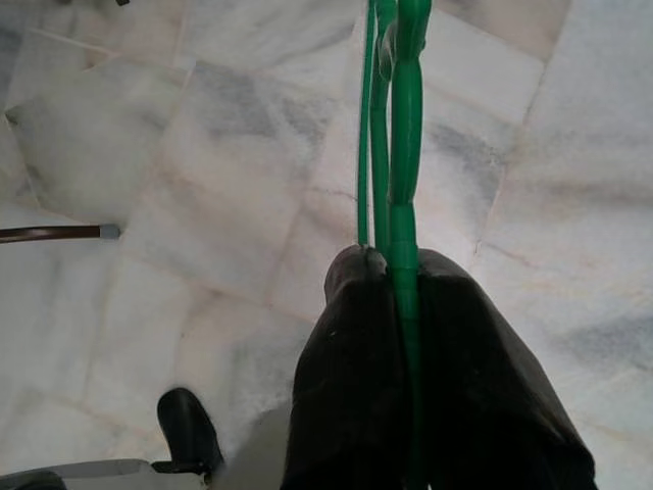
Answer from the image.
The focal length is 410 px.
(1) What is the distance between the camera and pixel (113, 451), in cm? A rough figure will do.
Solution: Approximately 63cm
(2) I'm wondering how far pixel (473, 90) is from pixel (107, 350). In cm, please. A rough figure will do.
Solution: Approximately 71cm
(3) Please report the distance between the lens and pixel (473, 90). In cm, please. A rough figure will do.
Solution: Approximately 65cm
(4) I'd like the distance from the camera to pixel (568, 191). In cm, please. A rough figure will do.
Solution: Approximately 62cm
